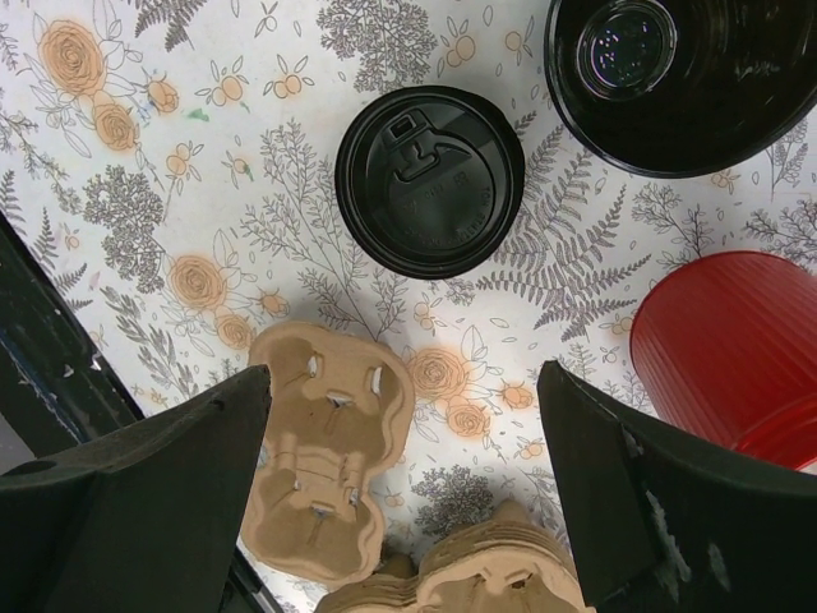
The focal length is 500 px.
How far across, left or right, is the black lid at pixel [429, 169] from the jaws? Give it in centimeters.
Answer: Should be 1.1 cm right.
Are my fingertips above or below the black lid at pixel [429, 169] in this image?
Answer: The fingertips appear below the black lid at pixel [429, 169] in the image.
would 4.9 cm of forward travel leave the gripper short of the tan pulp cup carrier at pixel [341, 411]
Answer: yes
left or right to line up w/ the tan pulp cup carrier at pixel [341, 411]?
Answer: Left!
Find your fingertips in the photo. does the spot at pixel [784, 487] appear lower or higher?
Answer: The spot at pixel [784, 487] is lower in the photo.
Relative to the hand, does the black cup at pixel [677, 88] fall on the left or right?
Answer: Looks like right.
